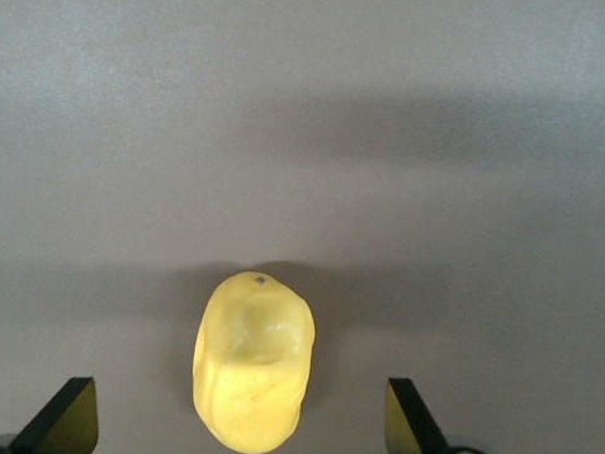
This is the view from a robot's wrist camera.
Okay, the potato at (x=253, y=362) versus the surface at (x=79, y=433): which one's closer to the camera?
The surface at (x=79, y=433) sits closer.

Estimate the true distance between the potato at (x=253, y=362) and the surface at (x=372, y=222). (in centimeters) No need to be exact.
I'd say 9 centimeters.

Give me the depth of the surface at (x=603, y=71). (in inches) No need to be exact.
Its depth is about 9 inches.

